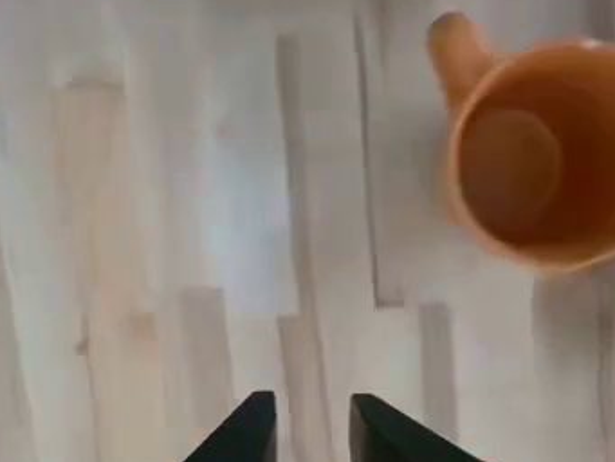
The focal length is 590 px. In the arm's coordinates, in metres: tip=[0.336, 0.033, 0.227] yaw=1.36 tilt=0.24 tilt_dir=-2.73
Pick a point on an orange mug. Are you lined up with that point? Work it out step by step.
Orange mug: pixel (563, 157)
Spot straight below the gripper: (349, 285)
Error right in the picture ≈ 0.110 m
Error up in the picture ≈ 0.070 m
Picture right, in the arm's axes = (cos(yaw), sin(yaw)) = (cos(1.36), sin(1.36)) = (0.209, 0.978)
Picture up, in the arm's axes = (-sin(yaw), cos(yaw)) = (-0.978, 0.209)
Move = error right × picture right + error up × picture up = 0.110 × (0.209, 0.978) + 0.070 × (-0.978, 0.209) = (-0.045, 0.122) m
Target = tip + move = (0.336, 0.033) + (-0.045, 0.122) = (0.291, 0.155) m
Length of the move = √((-0.045)² + 0.122²) = 0.130 m
Lined up (within 0.02 m)? 0.130 ≥ 0.02, so no
